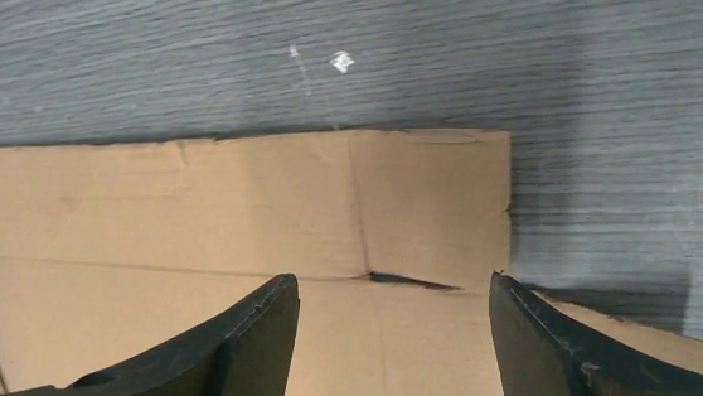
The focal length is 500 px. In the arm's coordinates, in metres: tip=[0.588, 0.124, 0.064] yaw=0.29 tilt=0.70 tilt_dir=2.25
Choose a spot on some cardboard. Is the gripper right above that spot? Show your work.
Cardboard: pixel (130, 242)
Spot straight below the gripper: (423, 247)
Error right in the picture ≈ -0.145 m
Error up in the picture ≈ -0.011 m
Picture right, in the arm's axes = (cos(yaw), sin(yaw)) = (cos(0.29), sin(0.29)) = (0.958, 0.286)
Picture up, in the arm's axes = (-sin(yaw), cos(yaw)) = (-0.286, 0.958)
Move = error right × picture right + error up × picture up = -0.145 × (0.958, 0.286) + (-0.011) × (-0.286, 0.958) = (-0.136, -0.052) m
Goal = tip + move = (0.588, 0.124) + (-0.136, -0.052) = (0.452, 0.072) m
Distance to move = √((-0.136)² + (-0.052)²) = 0.146 m
Lined up (within 0.02 m)? 0.146 ≥ 0.02, so no
